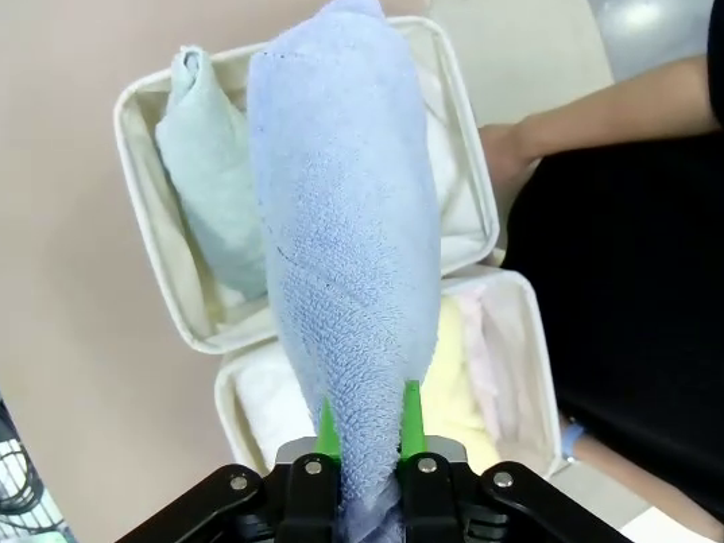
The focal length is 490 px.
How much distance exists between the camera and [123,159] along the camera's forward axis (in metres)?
0.325

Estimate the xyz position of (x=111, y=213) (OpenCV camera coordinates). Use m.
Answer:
(-0.256, -0.059, 0.452)

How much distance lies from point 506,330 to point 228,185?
29.5 cm

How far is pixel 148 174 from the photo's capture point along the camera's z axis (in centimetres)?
35.1

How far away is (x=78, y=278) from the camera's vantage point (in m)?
0.452

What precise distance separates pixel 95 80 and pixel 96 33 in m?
0.055

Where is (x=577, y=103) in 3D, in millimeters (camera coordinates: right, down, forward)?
(234, -184, 475)

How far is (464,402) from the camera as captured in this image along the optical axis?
1.330 ft

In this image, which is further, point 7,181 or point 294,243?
point 7,181

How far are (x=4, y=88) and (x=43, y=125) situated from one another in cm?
7.6

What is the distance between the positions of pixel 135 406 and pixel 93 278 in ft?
0.472

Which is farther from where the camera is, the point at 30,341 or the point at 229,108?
the point at 30,341

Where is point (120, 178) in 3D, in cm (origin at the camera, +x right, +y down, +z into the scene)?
(-24.6, -9.4, 45.0)

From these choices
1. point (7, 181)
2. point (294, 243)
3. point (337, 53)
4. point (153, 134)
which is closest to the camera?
point (294, 243)

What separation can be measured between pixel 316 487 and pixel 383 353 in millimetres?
47

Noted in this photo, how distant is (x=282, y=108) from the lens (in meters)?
0.183

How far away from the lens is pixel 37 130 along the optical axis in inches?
16.69

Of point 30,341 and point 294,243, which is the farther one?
point 30,341

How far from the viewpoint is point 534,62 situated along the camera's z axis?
4.783 ft

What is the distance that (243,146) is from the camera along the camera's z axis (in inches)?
13.49

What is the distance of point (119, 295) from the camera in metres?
0.463

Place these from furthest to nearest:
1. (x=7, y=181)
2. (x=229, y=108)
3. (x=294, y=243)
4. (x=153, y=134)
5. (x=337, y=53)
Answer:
(x=7, y=181) > (x=153, y=134) > (x=229, y=108) > (x=337, y=53) > (x=294, y=243)

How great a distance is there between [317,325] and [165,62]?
42.6 centimetres
